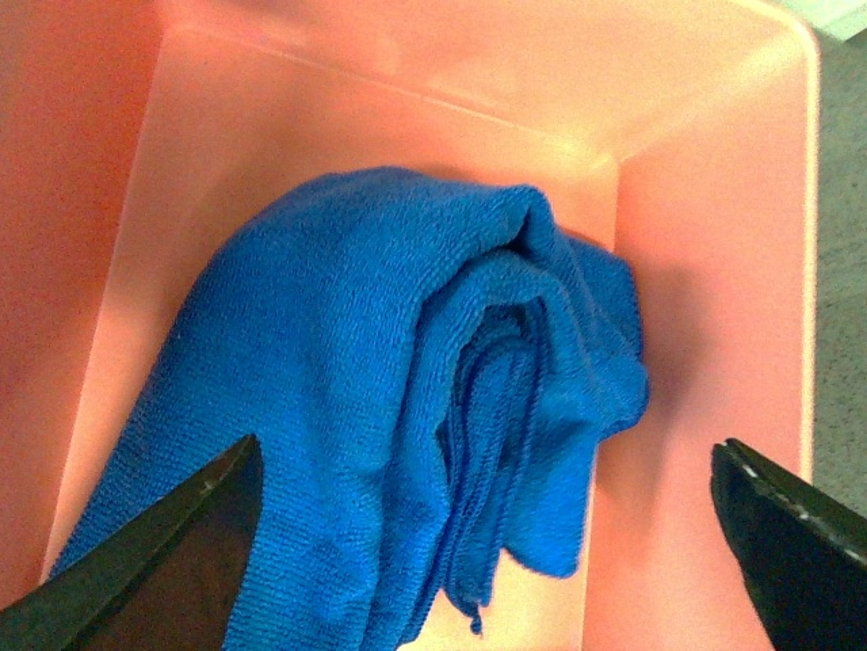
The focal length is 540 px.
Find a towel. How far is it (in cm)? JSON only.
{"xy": [407, 406], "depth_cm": 16.9}
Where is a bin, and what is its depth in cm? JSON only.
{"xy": [705, 326], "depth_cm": 20.5}
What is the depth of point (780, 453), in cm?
17.0
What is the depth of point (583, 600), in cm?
24.5
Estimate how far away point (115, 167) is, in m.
0.193
